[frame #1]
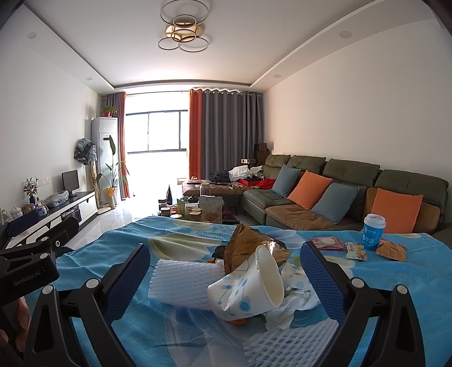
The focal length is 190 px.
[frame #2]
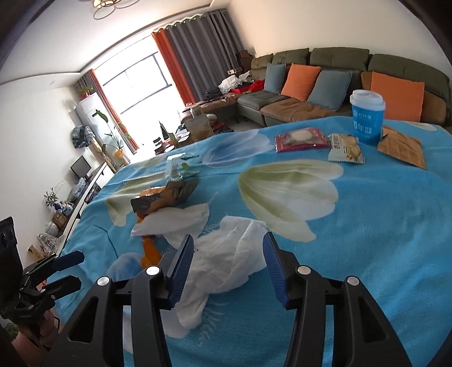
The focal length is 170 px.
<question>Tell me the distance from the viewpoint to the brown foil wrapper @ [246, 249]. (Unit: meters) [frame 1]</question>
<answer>Approx. 0.2m.</answer>
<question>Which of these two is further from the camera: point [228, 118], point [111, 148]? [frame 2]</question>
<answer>Point [111, 148].</answer>
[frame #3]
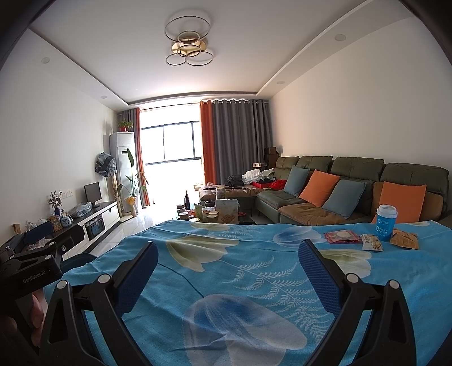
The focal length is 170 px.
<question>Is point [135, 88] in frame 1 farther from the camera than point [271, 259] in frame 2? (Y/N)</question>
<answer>Y.</answer>
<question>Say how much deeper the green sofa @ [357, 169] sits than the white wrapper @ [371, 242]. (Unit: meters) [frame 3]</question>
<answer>Approx. 1.1m.</answer>
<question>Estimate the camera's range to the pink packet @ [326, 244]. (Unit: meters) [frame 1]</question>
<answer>Approx. 0.4m.</answer>
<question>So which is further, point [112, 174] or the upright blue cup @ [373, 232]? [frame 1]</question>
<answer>Point [112, 174].</answer>
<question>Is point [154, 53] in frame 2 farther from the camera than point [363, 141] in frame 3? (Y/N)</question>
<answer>Y.</answer>
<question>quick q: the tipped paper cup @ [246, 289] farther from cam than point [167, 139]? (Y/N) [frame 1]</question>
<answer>N.</answer>
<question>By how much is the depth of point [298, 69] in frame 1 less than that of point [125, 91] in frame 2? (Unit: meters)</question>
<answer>0.4m.</answer>
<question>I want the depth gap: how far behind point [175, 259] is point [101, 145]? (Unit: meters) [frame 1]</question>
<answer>Approx. 2.6m.</answer>
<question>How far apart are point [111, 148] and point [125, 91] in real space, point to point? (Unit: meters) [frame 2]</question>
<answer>Approx. 1.4m.</answer>
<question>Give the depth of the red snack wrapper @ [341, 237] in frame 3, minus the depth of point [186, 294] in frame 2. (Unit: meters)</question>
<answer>0.2m.</answer>
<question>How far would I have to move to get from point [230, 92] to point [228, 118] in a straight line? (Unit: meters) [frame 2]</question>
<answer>Approx. 0.6m.</answer>
